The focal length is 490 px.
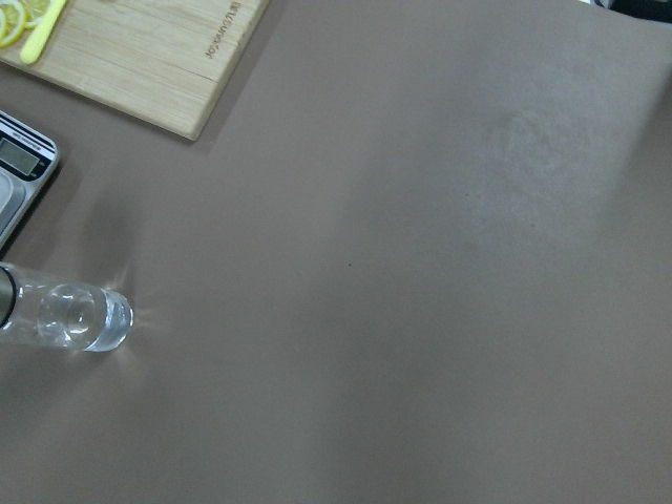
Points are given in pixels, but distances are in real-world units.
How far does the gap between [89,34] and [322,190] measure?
0.323m

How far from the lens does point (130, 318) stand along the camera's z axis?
47.8cm

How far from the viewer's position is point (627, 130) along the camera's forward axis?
1.496 ft

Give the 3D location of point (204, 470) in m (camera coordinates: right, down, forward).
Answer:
(-0.121, 0.201, 0.442)

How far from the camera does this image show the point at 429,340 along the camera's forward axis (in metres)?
0.440

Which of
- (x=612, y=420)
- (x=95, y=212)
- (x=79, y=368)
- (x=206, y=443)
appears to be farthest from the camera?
(x=95, y=212)

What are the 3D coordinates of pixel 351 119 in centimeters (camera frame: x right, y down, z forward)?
(1.4, -13.4, 49.4)

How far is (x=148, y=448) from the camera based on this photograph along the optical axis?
1.485ft

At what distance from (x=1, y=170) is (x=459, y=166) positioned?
46.3cm

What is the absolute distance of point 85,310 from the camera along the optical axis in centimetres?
41.7

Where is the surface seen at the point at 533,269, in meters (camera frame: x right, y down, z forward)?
(0.179, 0.017, 0.442)

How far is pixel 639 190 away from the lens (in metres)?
0.444

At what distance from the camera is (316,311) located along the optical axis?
45.9 centimetres

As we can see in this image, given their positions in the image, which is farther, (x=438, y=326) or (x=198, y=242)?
(x=198, y=242)

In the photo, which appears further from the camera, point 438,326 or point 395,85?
point 395,85

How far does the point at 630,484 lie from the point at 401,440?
0.620 ft

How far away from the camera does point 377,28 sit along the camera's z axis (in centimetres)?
51.1

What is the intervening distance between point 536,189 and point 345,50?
241 millimetres

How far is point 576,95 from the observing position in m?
0.469

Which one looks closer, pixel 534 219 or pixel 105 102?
pixel 534 219

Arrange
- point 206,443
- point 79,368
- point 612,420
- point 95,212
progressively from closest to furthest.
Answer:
point 612,420
point 206,443
point 79,368
point 95,212

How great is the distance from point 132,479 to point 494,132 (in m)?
0.473

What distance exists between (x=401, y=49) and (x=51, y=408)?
0.502m
